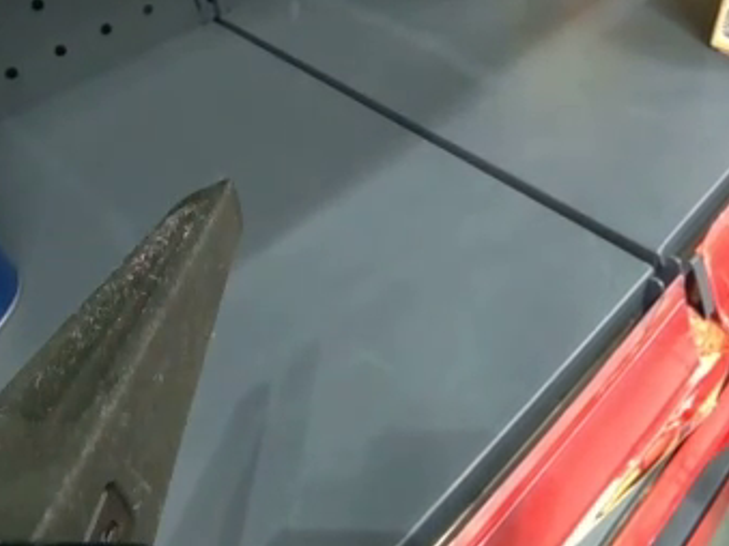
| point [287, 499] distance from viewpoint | 0.21 m |
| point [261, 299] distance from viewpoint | 0.26 m |
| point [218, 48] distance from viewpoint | 0.38 m |
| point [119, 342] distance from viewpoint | 0.09 m |
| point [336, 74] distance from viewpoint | 0.36 m |
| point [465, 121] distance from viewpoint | 0.33 m |
